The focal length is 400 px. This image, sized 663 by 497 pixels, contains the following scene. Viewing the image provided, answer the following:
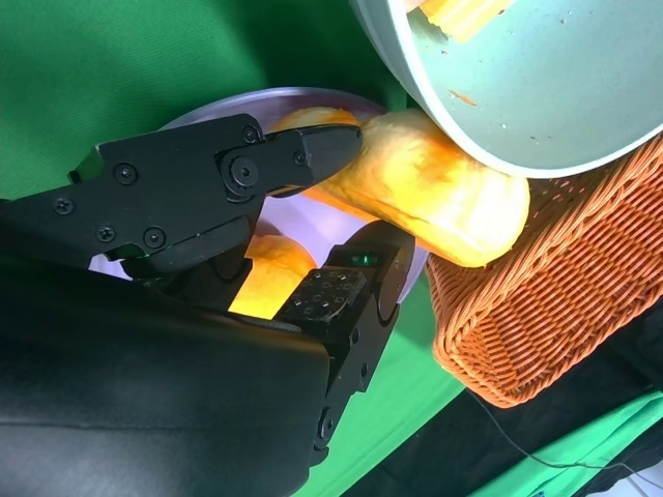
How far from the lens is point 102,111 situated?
150mm

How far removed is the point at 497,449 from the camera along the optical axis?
2.185 ft

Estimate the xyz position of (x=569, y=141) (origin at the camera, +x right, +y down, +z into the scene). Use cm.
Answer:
(9.6, -4.4, 16.6)

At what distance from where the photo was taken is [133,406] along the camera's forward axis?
6.4cm

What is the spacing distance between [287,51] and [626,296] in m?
0.32

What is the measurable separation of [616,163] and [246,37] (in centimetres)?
18.3

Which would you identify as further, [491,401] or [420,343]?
[420,343]

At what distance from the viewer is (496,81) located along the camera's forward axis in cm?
18.5

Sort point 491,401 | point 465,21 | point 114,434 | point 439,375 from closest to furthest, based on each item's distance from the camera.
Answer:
point 114,434, point 465,21, point 491,401, point 439,375

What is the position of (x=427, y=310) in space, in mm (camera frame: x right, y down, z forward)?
(77, 53, 341)

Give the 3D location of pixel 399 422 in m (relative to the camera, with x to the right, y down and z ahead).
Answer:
(0.071, 0.198, 0.452)

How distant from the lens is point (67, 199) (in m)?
0.08

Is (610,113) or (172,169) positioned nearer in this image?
(172,169)

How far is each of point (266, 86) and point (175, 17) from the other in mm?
42

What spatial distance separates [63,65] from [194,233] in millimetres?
88

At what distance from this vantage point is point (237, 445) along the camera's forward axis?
8.2cm

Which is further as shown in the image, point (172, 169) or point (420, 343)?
point (420, 343)

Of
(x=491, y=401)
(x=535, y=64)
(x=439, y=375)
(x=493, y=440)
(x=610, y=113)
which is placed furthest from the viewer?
(x=493, y=440)

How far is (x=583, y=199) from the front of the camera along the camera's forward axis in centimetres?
19.5

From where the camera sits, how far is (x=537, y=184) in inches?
9.31

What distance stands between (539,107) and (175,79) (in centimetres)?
15.7

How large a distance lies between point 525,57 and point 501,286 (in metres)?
0.11

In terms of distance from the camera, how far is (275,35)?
162 mm
